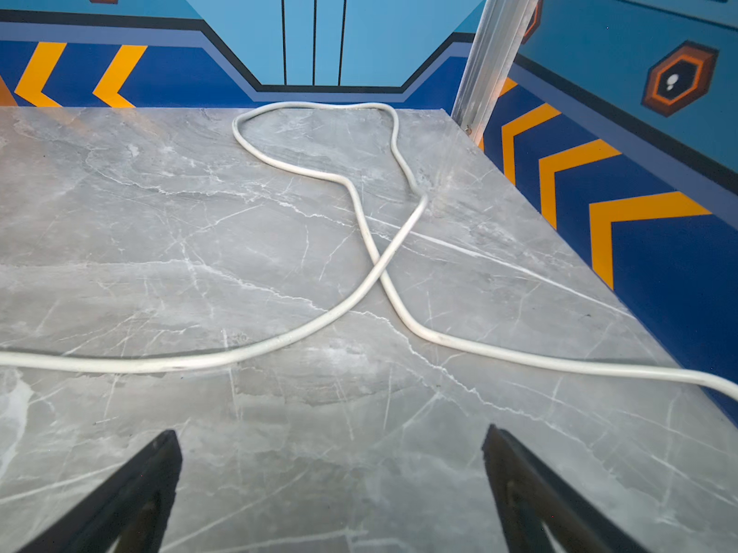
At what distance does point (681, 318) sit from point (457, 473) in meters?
0.243

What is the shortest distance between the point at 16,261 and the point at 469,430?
0.300 m

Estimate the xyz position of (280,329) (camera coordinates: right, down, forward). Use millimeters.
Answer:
(-56, 30, 188)

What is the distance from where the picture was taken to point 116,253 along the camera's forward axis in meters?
0.201

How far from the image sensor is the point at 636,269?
30.4 centimetres

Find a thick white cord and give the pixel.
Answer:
(364, 223)

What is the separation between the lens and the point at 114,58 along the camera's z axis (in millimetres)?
324

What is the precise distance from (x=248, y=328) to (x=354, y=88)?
37.1 cm

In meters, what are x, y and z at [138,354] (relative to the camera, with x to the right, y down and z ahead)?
(-0.130, 0.041, 0.161)

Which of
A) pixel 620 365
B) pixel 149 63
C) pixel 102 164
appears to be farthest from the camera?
pixel 149 63

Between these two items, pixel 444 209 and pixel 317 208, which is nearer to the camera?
pixel 317 208

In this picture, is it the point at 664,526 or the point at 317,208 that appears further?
the point at 317,208

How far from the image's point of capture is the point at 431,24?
40.4cm

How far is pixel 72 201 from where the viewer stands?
225 millimetres

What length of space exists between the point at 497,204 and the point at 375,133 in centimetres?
16.3

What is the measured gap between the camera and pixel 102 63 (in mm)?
323

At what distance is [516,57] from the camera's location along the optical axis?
0.409 metres

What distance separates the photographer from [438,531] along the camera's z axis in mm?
141
